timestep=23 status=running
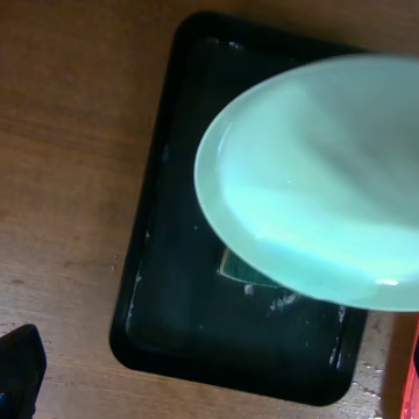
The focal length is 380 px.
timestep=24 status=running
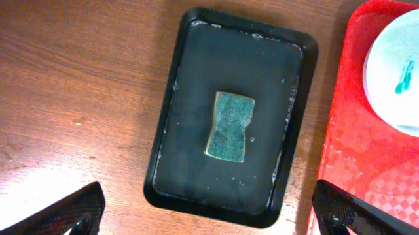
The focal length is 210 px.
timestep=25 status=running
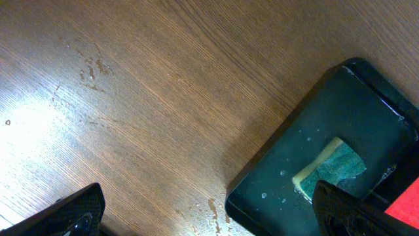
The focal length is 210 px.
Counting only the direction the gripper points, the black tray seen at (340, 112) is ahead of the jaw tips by 214 mm.
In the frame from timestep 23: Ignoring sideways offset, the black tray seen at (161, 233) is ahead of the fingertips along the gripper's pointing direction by 204 mm.
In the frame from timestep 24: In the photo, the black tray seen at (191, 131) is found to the left of the gripper.
